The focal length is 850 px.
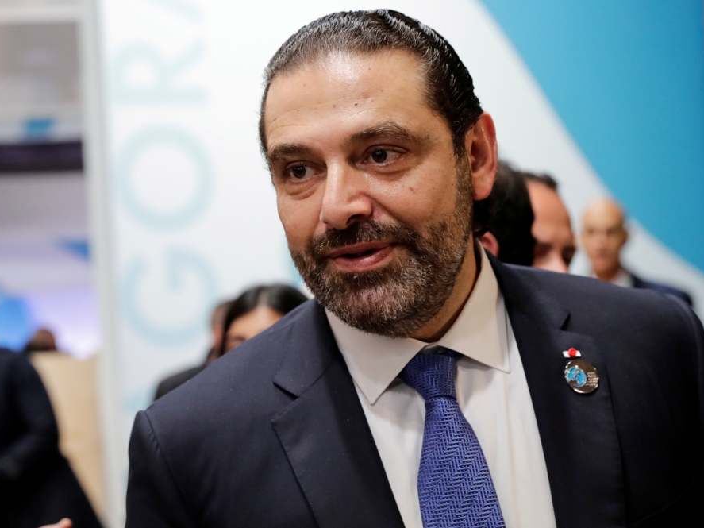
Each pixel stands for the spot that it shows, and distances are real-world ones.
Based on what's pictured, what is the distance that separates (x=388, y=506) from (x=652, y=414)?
0.48 meters

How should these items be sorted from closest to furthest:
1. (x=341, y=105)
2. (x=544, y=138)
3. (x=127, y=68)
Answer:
1. (x=341, y=105)
2. (x=544, y=138)
3. (x=127, y=68)

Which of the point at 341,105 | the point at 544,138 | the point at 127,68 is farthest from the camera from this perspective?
the point at 127,68

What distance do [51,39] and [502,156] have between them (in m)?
4.22

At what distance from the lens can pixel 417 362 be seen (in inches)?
57.0

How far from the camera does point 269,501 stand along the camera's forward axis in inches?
52.5

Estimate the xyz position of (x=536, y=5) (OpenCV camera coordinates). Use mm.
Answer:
(437, -614, 2031)

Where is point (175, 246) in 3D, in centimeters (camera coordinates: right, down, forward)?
(-52, -5, 252)

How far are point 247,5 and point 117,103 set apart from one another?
22.2 inches

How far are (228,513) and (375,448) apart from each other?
0.25 metres

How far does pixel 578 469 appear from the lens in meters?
1.37

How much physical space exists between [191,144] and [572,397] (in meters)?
1.42

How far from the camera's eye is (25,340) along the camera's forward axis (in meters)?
10.4

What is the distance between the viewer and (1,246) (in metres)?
9.54

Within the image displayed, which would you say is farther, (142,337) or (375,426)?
(142,337)

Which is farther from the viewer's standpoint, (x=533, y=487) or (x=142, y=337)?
(x=142, y=337)

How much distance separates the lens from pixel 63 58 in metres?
5.71

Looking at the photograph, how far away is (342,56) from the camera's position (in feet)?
4.35

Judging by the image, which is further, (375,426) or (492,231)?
(492,231)

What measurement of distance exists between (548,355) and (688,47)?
1.08 meters

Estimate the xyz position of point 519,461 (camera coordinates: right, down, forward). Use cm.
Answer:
(27, 32, 140)

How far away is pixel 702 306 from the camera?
7.90 ft

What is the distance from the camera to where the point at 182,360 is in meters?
2.56
